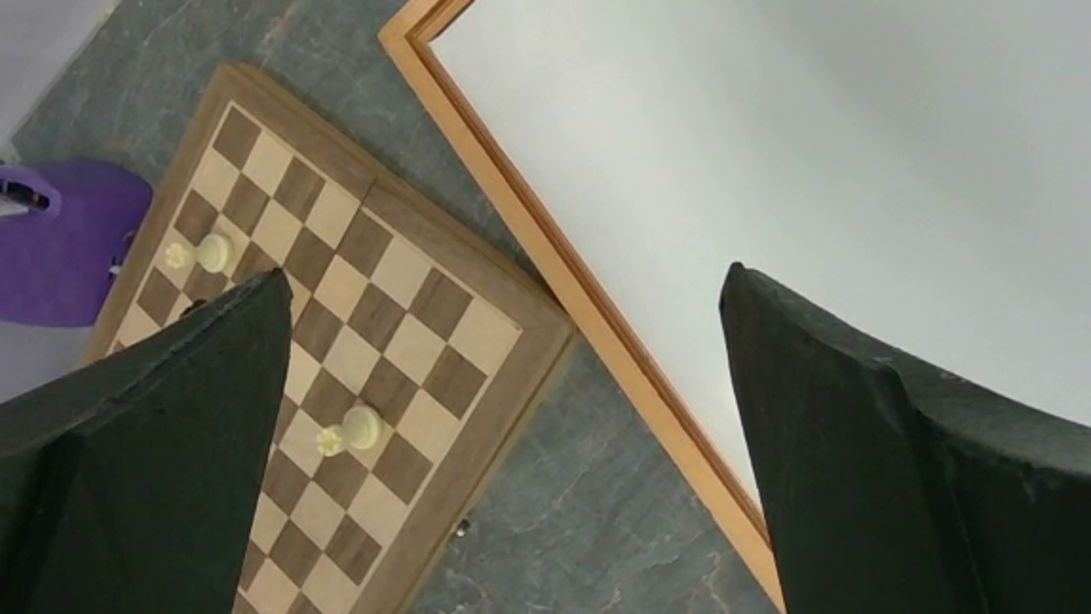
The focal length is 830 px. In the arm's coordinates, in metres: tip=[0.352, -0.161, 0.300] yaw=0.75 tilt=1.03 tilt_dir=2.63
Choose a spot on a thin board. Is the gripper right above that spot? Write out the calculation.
Thin board: at (430, 333)
Spot straight below the gripper: (768, 263)
Gap right in the picture ≈ -0.178 m
Gap up in the picture ≈ -0.040 m
Picture right, in the arm's axes = (cos(yaw), sin(yaw)) = (cos(0.75), sin(0.75)) = (0.732, 0.682)
Picture up, in the arm's axes = (-sin(yaw), cos(yaw)) = (-0.682, 0.732)
Move = gap right × picture right + gap up × picture up = -0.178 × (0.732, 0.682) + (-0.040) × (-0.682, 0.732) = (-0.103, -0.151) m
Target = tip + move = (0.352, -0.161) + (-0.103, -0.151) = (0.249, -0.312) m
Distance to move = √((-0.103)² + (-0.151)²) = 0.183 m
Lined up (within 0.02 m)? 0.183 ≥ 0.02, so no
